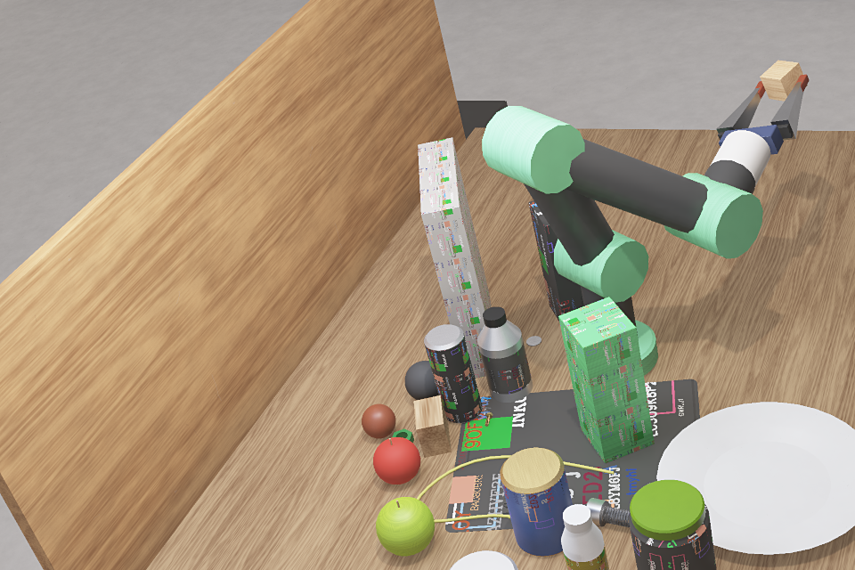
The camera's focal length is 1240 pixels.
Work out how far the block seen at (781, 79) is from the camera's viewpoint. (in metres) A rough figure will do. Digits only.

1.7

What depth would a depth sensor at the camera report for the box seen at (607, 378)? (in metres) A rough figure will do. Digits only.

1.5

Given point (472, 45) and point (784, 514), return the one closer to the camera.

point (784, 514)

